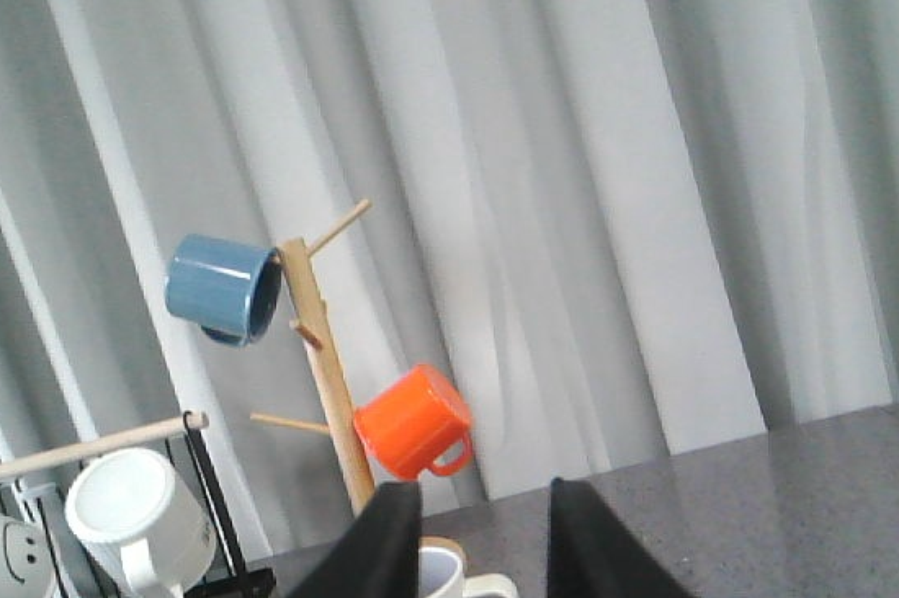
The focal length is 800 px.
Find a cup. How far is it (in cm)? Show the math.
Pixel: (131, 510)
Opposite edges: (95, 462), (188, 587)
Size in pixels = √((188 − 95)² + (587 − 462)²) = 156 px
Real size ≈ 11.5 cm
Depth = focal length × real size ÷ size in pixels = 800 × 11.5 ÷ 156 = 59.0 cm
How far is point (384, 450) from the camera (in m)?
0.61
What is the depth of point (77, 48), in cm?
69.1
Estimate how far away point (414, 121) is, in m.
0.71
